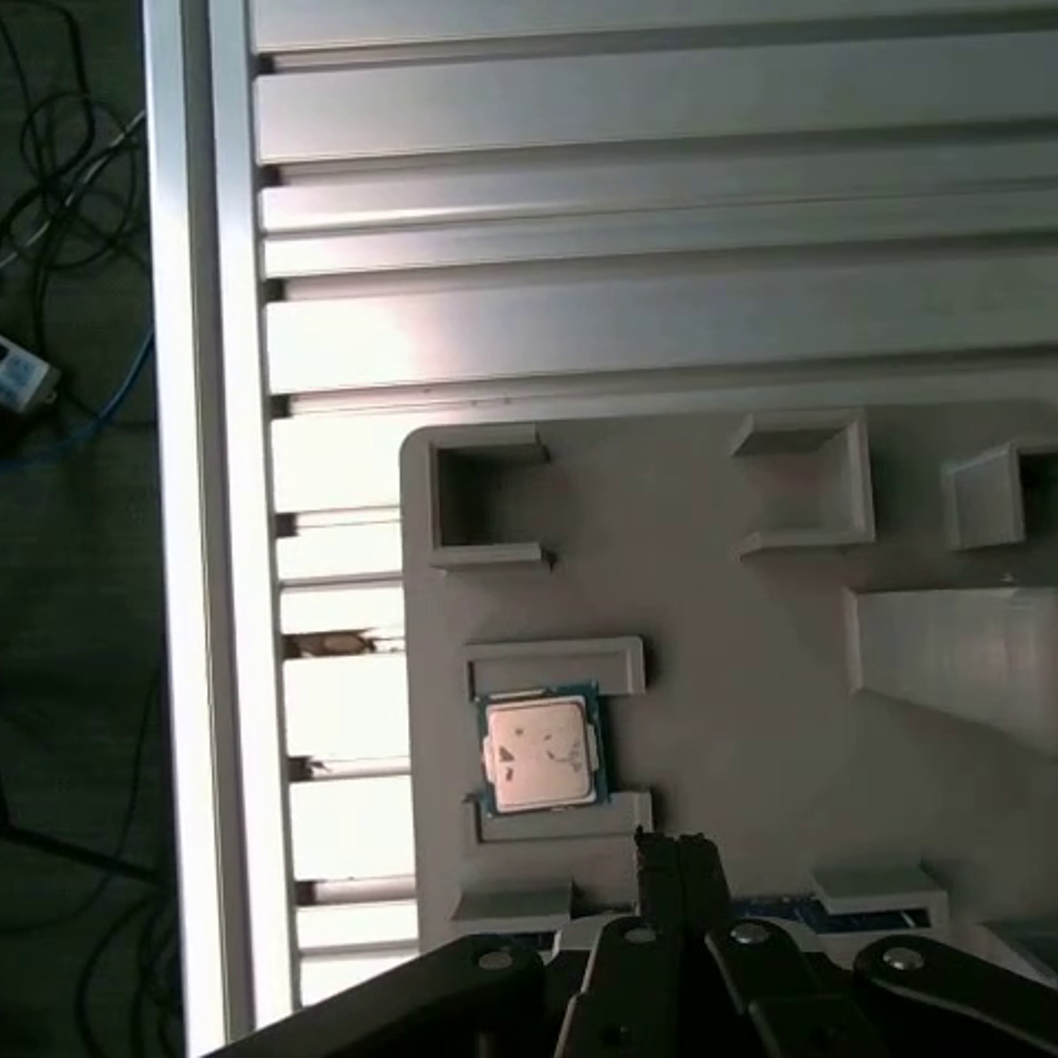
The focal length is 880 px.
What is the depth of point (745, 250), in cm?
29.5
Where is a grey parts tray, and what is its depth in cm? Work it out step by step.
Position in the image: (661, 559)
Endpoints: (737, 415), (758, 894)
Apparent size = √((758 − 737)² + (894 − 415)²) = 479 px
Real size ≈ 15.3 cm
Distance = focal length × real size ÷ apparent size = 880 × 15.3 ÷ 479 = 28.1 cm
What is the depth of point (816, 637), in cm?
28.1
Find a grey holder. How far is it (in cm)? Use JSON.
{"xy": [1045, 484], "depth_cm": 26.7}
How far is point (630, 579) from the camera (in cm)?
28.1
